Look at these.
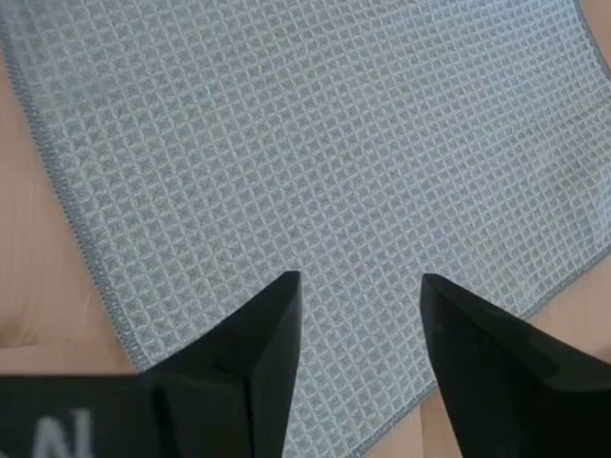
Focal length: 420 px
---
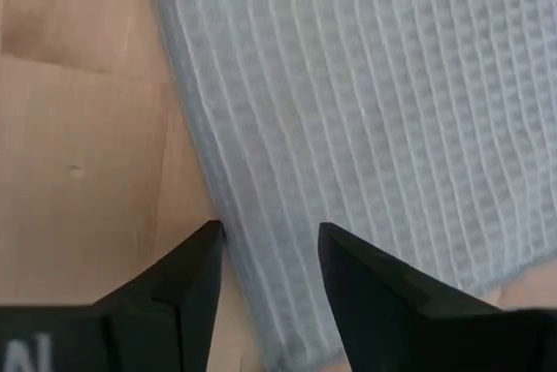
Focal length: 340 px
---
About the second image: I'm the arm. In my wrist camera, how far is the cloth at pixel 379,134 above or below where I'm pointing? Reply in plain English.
Offset is 3.1 cm up.
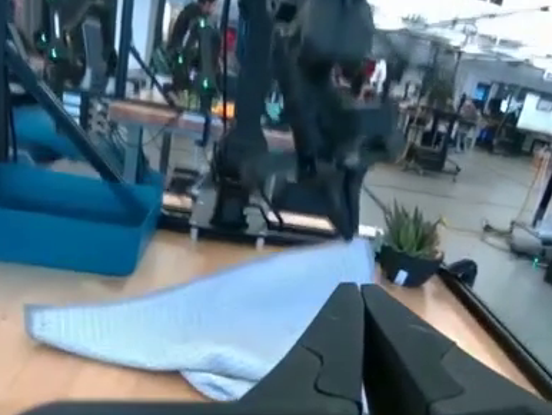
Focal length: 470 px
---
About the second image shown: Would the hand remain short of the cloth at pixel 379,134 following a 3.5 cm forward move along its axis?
Nope.
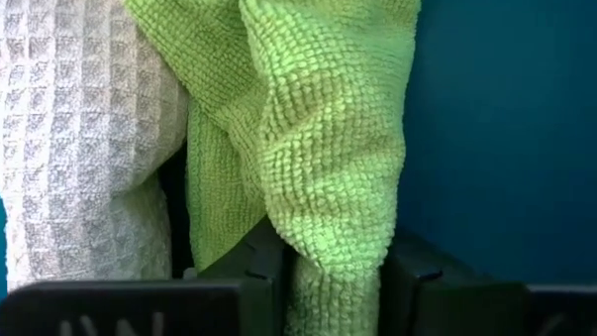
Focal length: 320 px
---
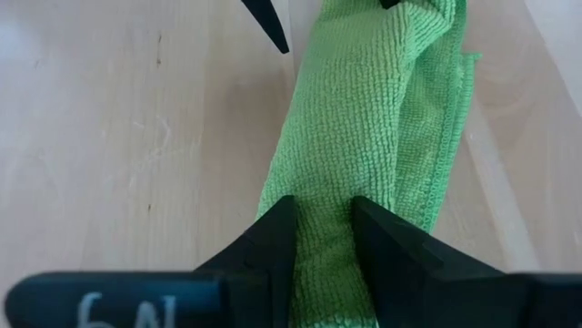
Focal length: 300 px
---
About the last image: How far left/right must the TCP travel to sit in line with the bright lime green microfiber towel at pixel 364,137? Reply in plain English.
My estimate is 1.6 cm right.
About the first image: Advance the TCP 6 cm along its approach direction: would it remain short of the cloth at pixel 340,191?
Yep.
